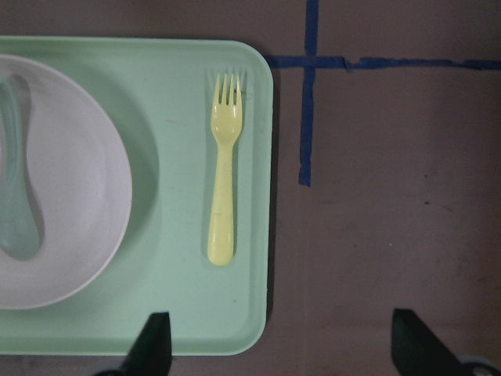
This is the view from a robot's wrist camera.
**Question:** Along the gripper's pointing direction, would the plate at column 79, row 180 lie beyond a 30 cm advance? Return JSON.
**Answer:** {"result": false}

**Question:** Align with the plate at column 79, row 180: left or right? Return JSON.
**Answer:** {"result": "left"}

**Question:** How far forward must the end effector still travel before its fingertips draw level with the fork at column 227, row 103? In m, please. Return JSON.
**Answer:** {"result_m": 0.150}

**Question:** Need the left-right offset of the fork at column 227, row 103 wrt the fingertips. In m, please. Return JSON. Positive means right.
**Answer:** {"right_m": -0.034}

